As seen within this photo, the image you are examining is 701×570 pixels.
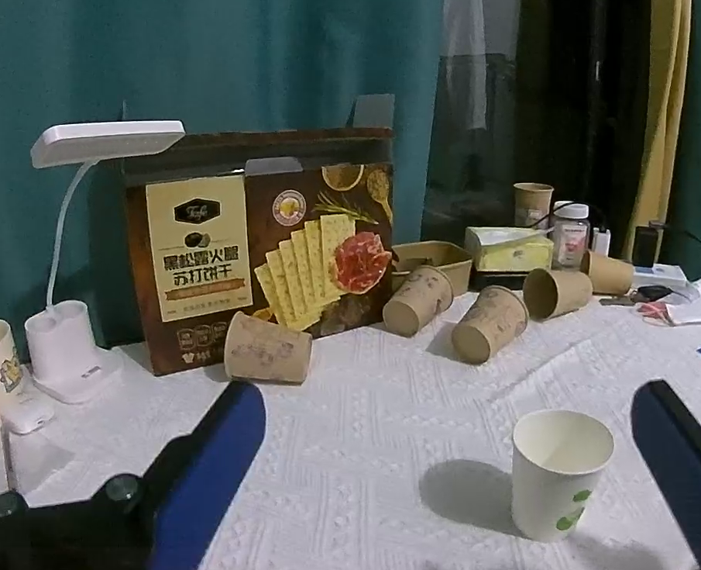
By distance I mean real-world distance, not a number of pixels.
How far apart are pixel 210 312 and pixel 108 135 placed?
0.250 metres

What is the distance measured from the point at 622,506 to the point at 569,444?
84 millimetres

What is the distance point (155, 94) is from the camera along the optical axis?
0.519 meters

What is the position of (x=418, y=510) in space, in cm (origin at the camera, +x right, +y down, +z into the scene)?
(4.6, 17.7, 34.2)

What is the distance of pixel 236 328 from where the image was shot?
0.497 m

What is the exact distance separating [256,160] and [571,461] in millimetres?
423

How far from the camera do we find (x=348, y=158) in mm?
561

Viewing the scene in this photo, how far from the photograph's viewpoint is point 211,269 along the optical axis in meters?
0.519

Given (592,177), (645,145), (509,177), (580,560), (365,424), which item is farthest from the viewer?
(509,177)

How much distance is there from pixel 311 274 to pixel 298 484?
0.275 m

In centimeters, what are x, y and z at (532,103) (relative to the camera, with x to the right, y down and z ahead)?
(55.4, -56.7, 132.9)

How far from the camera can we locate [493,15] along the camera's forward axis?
4.486 feet

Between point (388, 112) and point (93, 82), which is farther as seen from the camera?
point (388, 112)

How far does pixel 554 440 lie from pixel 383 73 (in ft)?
1.763

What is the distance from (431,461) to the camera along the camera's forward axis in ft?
1.295

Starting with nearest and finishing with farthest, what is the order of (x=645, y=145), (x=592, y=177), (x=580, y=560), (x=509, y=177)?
(x=580, y=560), (x=645, y=145), (x=592, y=177), (x=509, y=177)

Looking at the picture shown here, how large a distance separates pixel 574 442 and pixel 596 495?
71 mm

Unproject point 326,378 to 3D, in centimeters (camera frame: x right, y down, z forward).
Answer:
(-2.9, 10.5, 53.1)

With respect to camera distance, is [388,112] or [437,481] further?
[388,112]

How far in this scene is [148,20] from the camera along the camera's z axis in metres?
0.474

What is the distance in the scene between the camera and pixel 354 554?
0.997 feet

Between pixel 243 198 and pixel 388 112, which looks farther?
pixel 388 112

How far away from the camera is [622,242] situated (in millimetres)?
1139
